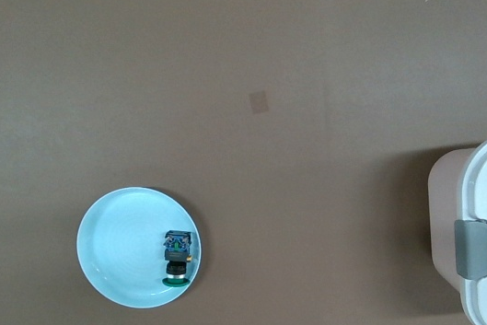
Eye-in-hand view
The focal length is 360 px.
width of the light blue plate at pixel [122, 229] in millimeters? A rough figure will do.

184 mm

Could you estimate how far the light blue plate at pixel [122, 229] is from the camera in millimeters? A rough figure will do.

540 mm

